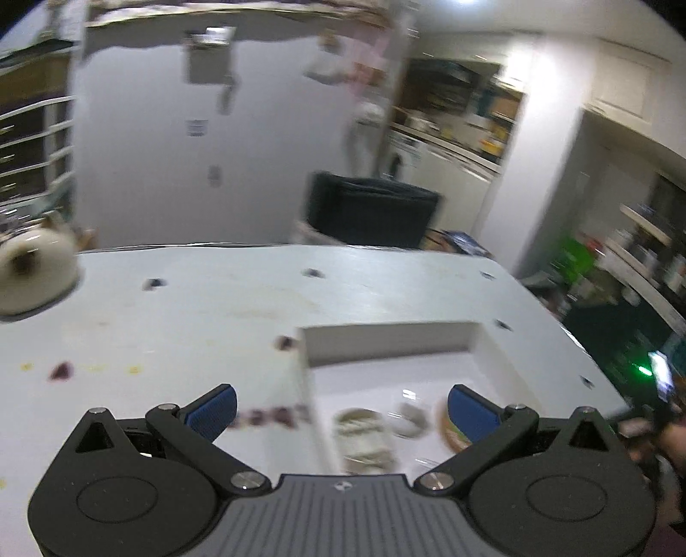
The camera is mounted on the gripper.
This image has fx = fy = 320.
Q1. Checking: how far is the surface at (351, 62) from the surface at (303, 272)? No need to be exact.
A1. 83 cm

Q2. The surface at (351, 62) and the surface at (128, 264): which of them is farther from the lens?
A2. The surface at (351, 62)

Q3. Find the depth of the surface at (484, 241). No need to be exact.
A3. 192 cm

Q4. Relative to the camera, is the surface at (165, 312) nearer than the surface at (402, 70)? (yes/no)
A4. Yes

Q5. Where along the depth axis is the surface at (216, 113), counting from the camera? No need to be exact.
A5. 82 cm

